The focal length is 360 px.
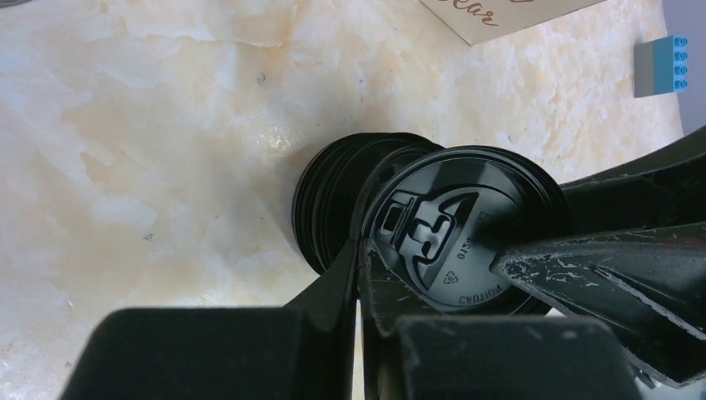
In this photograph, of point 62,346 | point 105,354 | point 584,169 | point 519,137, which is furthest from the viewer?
point 584,169

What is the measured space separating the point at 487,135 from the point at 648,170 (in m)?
0.161

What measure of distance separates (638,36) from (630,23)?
0.081 ft

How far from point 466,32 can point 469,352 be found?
291mm

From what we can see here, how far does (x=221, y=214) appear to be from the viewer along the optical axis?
0.629ft

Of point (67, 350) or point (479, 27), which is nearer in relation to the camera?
point (67, 350)

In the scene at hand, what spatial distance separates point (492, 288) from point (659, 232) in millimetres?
67

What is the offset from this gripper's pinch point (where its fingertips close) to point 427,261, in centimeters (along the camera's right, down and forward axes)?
(3.0, 0.8, 1.0)

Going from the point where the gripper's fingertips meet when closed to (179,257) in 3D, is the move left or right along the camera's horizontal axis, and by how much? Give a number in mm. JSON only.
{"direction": "left", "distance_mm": 91}

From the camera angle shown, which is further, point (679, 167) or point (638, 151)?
point (638, 151)

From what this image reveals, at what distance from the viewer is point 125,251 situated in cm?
16.9

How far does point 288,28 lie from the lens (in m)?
0.206

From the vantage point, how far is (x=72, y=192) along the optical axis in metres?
0.157

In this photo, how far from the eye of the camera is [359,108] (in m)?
0.234

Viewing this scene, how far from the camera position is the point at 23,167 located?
148 mm

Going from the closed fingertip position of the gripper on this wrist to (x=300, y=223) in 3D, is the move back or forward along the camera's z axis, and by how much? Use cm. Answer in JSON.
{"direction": "forward", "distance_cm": 4.9}

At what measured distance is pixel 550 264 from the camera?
0.139 metres

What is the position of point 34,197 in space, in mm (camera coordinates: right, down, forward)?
(-138, -1, 151)

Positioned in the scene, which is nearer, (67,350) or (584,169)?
(67,350)

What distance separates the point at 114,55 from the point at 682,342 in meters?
0.266

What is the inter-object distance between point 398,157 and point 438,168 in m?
0.021

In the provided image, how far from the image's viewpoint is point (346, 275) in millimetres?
101

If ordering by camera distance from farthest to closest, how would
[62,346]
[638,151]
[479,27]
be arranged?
[638,151] → [479,27] → [62,346]

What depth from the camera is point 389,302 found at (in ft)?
0.269

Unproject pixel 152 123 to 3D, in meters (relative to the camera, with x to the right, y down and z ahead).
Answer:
(-0.100, -0.037, 0.173)

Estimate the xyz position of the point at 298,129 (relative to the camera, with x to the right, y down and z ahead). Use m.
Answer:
(-0.036, -0.042, 0.213)

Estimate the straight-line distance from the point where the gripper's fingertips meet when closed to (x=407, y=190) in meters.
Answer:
0.031
